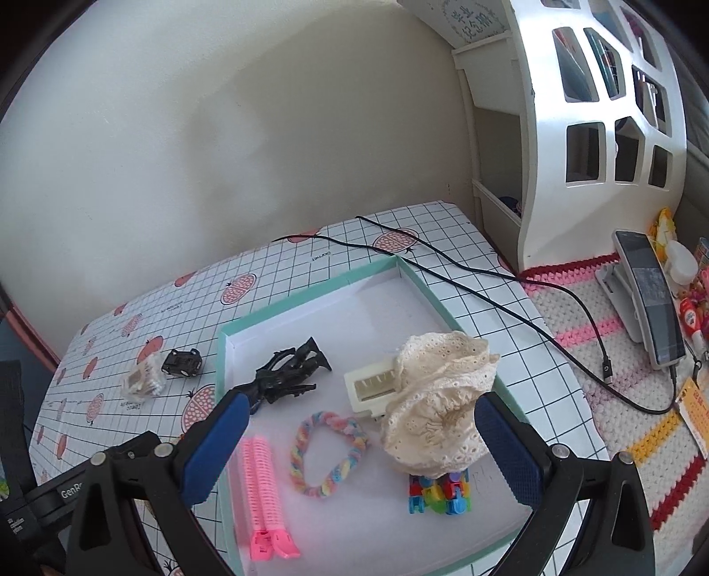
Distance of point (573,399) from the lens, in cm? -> It's about 16.9 cm away.
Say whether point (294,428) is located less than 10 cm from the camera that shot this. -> Nope.
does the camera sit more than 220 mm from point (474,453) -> Nope.
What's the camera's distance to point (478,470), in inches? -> Point (478,470) sits about 6.3 in away.
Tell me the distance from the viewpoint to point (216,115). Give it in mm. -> Approximately 362 mm.
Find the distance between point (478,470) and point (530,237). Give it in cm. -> Best guess: 24.1 cm.
